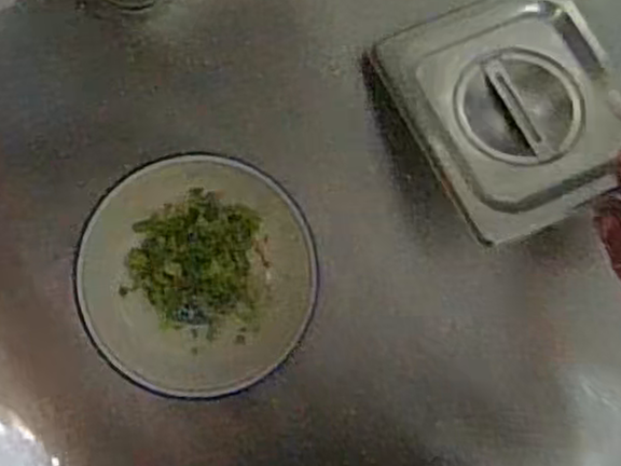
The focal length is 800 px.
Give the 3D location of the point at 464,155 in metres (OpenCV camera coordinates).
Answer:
(0.109, -0.054, 0.568)

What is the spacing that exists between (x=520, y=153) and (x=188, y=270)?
247 mm

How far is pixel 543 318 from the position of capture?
2.081 ft

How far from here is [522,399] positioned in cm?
63.9

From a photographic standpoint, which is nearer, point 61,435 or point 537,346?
point 61,435

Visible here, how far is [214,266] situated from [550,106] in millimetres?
261

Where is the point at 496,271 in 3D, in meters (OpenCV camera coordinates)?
(0.151, 0.031, 0.650)

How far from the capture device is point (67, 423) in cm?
57.9

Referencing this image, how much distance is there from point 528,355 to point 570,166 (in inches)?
6.51

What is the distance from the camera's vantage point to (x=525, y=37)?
1.966ft

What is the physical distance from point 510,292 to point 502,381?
7.2cm

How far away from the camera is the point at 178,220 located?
551mm

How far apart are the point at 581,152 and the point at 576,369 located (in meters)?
0.17

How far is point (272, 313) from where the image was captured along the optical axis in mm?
562

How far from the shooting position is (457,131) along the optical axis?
1.901 feet

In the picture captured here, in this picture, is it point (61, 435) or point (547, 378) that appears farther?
point (547, 378)

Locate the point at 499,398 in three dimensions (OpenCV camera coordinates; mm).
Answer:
(152, 133, 646)

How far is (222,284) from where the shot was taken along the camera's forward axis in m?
0.56

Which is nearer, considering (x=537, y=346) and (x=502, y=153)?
(x=502, y=153)

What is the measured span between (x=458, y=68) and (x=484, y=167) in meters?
0.08

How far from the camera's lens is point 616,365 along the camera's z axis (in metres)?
0.60
